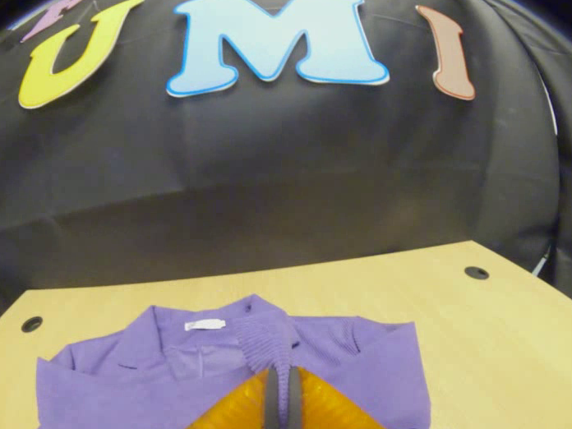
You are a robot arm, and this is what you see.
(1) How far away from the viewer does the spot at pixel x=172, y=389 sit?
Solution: It's roughly 21.0 centimeters from the lens.
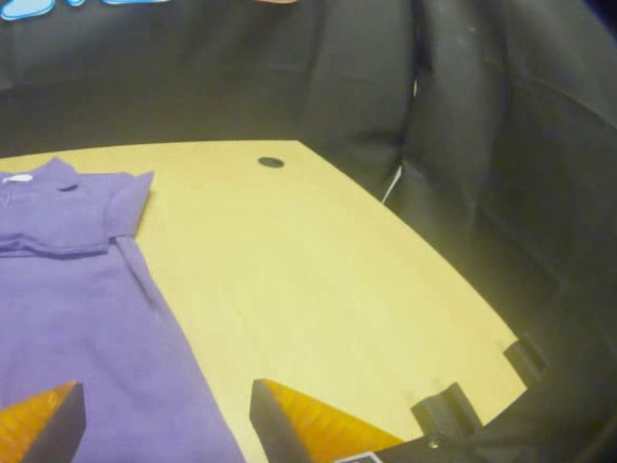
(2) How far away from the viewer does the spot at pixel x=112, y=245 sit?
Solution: It's roughly 35.3 centimeters from the lens.
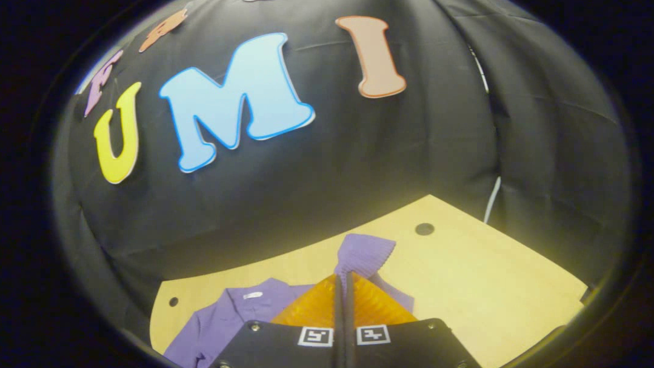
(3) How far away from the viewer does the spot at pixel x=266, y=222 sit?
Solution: It's roughly 49.3 centimeters from the lens.
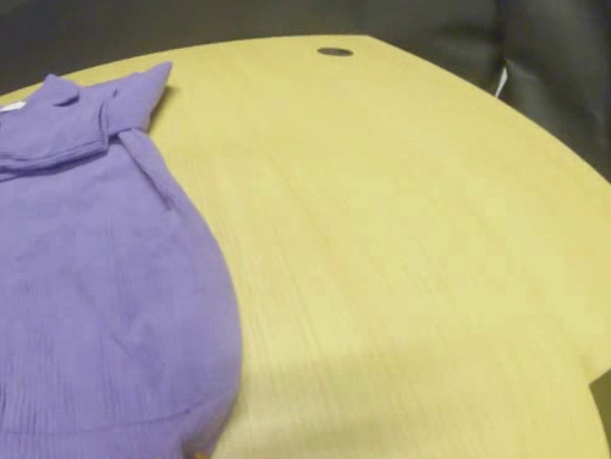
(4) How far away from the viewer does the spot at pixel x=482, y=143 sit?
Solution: It's roughly 35.0 centimeters from the lens.
